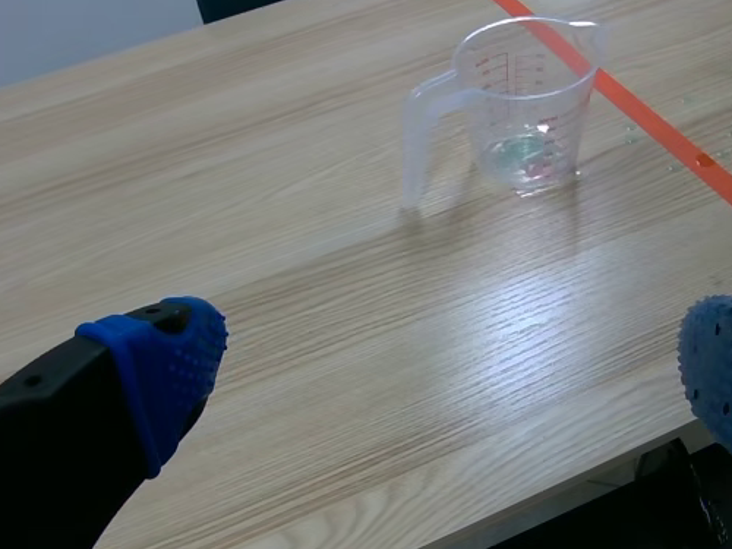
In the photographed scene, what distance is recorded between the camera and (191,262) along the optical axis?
41.3 centimetres

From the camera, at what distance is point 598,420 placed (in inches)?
11.29

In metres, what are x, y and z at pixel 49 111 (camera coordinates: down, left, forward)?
(-0.157, 0.305, 0.581)

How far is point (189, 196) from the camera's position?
461mm

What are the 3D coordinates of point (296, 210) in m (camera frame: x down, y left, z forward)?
(-0.047, 0.050, 0.430)

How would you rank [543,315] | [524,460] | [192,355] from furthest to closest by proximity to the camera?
[543,315], [524,460], [192,355]

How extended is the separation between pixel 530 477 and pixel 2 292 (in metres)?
0.383

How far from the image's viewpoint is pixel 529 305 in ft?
1.116

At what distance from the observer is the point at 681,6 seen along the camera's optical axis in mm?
523

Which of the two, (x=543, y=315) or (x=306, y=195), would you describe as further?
(x=306, y=195)

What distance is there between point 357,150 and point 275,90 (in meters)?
0.129

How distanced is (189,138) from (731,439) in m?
0.496

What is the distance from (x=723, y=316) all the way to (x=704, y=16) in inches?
21.22

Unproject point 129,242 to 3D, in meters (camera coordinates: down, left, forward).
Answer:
(-0.023, 0.174, 0.438)

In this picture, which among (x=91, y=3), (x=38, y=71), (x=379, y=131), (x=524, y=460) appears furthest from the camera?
(x=91, y=3)

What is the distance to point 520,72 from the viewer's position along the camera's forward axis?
0.406 meters

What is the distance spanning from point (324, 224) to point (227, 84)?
0.230 m

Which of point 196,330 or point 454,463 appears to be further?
point 454,463

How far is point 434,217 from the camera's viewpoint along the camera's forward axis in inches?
15.81

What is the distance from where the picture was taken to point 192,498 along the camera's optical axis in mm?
300

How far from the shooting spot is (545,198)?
15.55 inches

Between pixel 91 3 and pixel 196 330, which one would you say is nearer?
pixel 196 330

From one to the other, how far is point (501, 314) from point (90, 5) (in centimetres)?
78.8
